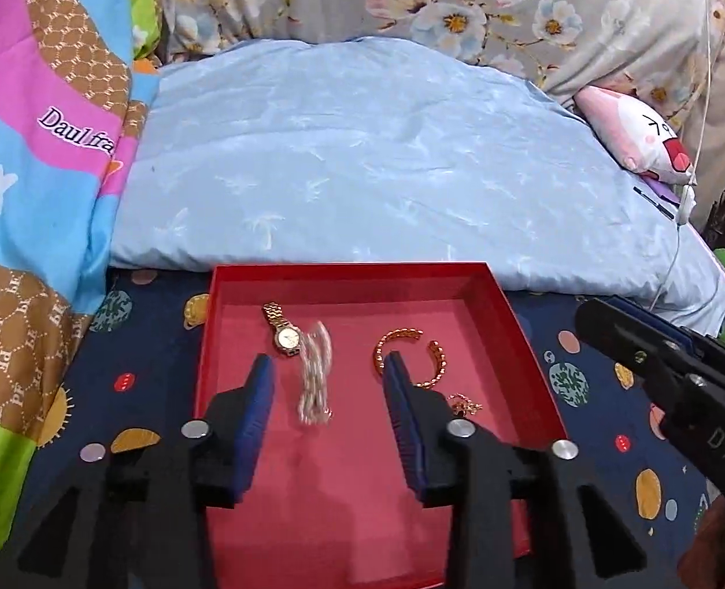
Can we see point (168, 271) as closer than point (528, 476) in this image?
No

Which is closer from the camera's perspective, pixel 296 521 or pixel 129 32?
pixel 296 521

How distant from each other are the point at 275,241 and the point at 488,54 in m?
0.954

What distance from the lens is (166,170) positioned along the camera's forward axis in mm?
343

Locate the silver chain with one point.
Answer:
(315, 382)

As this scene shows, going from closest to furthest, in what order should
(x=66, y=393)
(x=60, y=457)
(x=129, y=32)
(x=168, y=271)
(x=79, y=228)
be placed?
(x=60, y=457) < (x=66, y=393) < (x=79, y=228) < (x=168, y=271) < (x=129, y=32)

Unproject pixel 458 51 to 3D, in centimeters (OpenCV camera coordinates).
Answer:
(29.8, -69.3, 83.2)

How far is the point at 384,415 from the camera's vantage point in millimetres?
254

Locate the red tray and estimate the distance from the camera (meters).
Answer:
(529, 356), 0.254 meters

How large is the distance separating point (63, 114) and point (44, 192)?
134 mm

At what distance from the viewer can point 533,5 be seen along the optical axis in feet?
2.159

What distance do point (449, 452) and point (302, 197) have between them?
0.320m

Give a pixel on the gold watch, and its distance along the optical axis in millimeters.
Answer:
[285, 336], 273 millimeters

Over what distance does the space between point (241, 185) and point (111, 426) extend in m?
0.269

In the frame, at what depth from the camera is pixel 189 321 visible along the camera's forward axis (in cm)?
27.8

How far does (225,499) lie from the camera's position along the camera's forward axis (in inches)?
2.53

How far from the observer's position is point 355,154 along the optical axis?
1.423 feet

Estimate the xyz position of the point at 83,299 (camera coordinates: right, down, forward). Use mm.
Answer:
(-249, 10, 248)

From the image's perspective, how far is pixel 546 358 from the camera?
31.5 cm

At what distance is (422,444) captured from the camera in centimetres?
7.9
